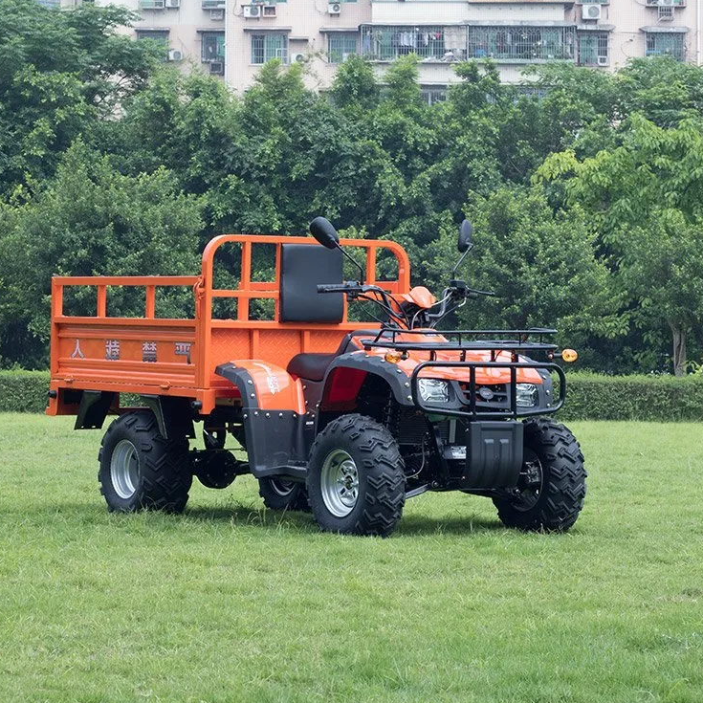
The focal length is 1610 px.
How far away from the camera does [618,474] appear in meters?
15.9

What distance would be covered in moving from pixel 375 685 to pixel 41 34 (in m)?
43.9

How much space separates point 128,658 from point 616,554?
404cm

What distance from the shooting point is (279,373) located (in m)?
11.3

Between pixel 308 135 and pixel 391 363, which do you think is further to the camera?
pixel 308 135

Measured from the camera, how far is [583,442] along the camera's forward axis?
21.0 m

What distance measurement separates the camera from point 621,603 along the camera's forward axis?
7.82 meters

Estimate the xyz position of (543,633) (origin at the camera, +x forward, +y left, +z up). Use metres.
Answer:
(6.94, -0.83, -1.22)

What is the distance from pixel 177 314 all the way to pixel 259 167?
1102cm

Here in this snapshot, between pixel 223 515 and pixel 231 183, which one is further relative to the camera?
pixel 231 183

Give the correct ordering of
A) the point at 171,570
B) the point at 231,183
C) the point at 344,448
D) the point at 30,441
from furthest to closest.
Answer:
the point at 231,183 > the point at 30,441 > the point at 344,448 > the point at 171,570

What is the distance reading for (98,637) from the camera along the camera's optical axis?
6.90m

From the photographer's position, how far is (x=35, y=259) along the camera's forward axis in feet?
118

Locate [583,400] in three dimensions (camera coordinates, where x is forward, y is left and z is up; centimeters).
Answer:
(2810, -405, -85)

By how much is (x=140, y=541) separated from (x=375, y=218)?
35.2 metres

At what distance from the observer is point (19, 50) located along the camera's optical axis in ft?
151

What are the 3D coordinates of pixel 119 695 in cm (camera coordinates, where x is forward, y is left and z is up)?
(586, 85, -125)

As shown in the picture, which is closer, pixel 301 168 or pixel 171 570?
pixel 171 570

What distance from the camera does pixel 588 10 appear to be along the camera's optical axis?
6306cm

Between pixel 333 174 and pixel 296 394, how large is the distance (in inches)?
1331

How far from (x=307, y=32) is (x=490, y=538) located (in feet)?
183

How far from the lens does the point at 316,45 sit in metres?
64.1

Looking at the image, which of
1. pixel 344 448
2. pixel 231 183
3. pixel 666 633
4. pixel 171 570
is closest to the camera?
pixel 666 633
